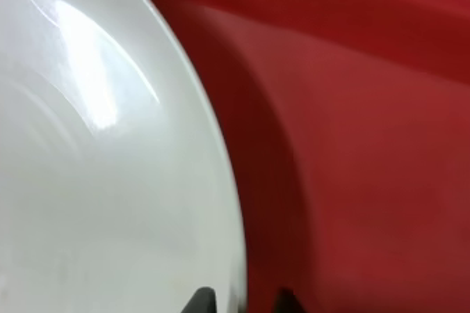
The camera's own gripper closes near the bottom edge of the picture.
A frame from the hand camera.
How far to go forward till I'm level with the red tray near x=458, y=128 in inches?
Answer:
1.0 in
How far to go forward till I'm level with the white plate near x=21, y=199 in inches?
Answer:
1.1 in
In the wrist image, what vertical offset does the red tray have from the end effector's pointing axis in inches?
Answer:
up: 1.2 in
